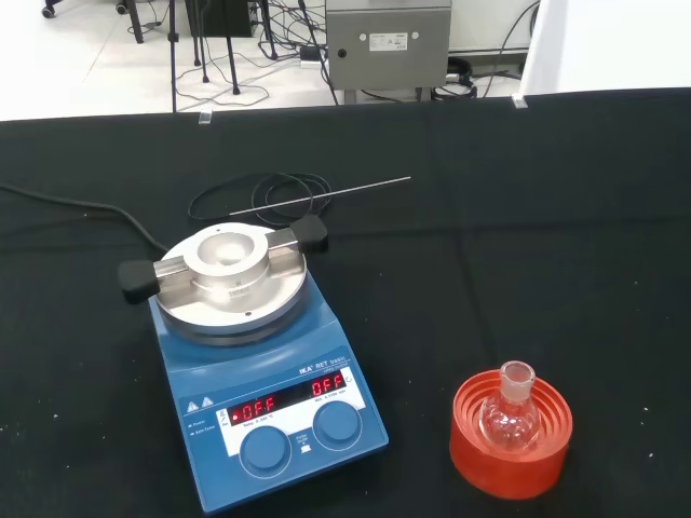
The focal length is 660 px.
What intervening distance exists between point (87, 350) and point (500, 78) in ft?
7.739

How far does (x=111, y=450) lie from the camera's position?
57.9 centimetres

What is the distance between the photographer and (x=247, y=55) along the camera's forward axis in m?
2.897

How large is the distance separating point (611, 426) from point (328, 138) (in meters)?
0.575

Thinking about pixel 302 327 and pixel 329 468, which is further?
pixel 302 327

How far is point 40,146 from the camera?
97.7cm

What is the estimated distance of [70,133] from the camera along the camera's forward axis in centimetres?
100.7

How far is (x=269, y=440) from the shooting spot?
0.534m

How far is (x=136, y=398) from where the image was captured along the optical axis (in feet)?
2.034

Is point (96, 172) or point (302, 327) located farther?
point (96, 172)

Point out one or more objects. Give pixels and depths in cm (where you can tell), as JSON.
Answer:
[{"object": "blue hotplate stirrer", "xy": [252, 345], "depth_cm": 58.8}, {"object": "coiled black wire", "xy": [313, 193]}, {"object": "small clear round-bottom flask", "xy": [511, 420]}]

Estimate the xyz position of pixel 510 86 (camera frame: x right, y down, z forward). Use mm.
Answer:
(641, -689, 2633)

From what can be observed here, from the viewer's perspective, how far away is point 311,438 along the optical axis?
541 millimetres

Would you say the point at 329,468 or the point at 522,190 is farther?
the point at 522,190

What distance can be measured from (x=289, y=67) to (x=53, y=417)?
2399 millimetres

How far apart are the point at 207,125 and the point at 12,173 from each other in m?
0.281

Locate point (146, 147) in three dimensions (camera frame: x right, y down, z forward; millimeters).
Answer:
(-296, -166, 971)

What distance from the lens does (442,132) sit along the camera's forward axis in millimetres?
991
